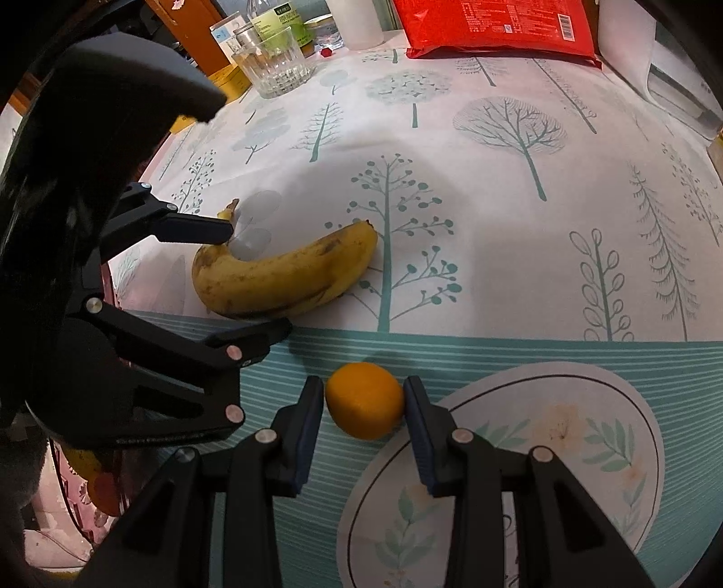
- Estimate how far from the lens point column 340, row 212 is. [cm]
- 17.2 centimetres
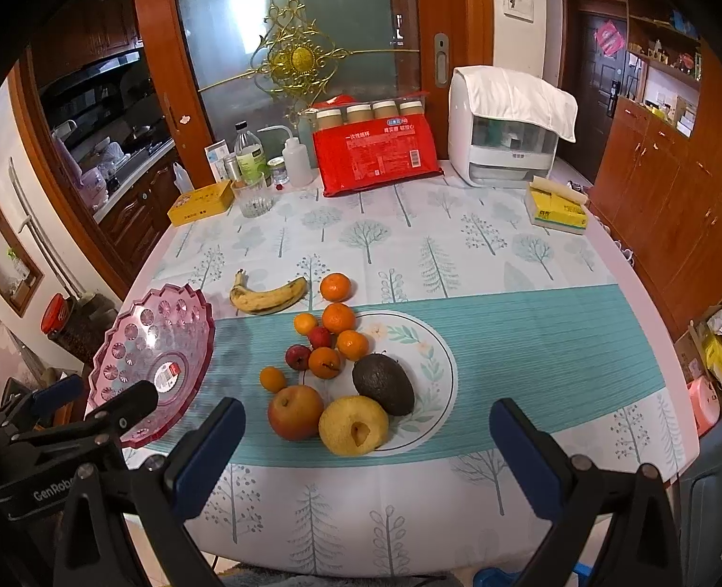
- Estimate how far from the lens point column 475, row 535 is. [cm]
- 21.5 centimetres
